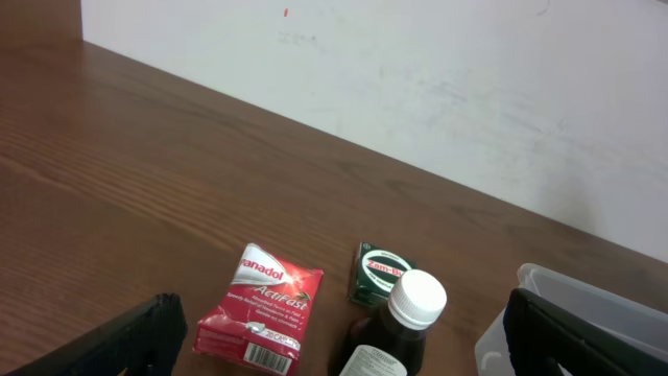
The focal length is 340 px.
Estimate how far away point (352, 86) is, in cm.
58.6
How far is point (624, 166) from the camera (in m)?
0.57
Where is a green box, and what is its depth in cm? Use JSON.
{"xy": [379, 265], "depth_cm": 33.5}
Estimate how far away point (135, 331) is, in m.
0.07
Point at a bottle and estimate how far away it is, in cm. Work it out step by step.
Pixel: (381, 351)
Edge pixels: (366, 317), (423, 349)
Span in pixels = √((423 − 366)² + (349 − 317)²) = 65 px
Physical span ≈ 4.0 cm
Depth = focal length × physical span ÷ span in pixels = 340 × 4.0 ÷ 65 = 20.9 cm
